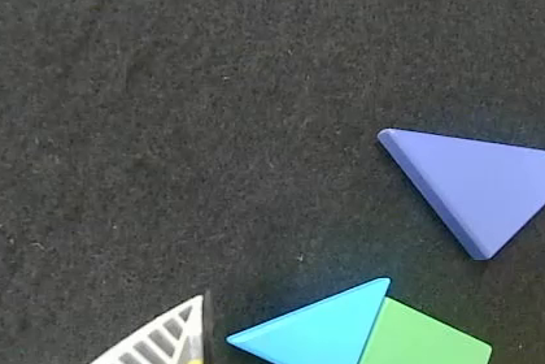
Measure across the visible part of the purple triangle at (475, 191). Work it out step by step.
True size ~ 3.2 cm
Edges: (467, 253), (483, 142)
Size in the image = sqrt((483 - 467)**2 + (253 - 142)**2) = 112 px
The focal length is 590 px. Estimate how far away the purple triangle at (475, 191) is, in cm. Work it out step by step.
Depth = focal length * true size / size in the image = 590 * 3.2 / 112 = 16.9 cm
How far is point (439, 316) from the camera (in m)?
0.170
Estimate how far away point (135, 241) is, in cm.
15.5
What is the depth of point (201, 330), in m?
0.112
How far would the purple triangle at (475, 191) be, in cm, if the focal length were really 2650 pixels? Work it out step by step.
Depth = focal length * true size / size in the image = 2650 * 3.2 / 112 = 75.7 cm
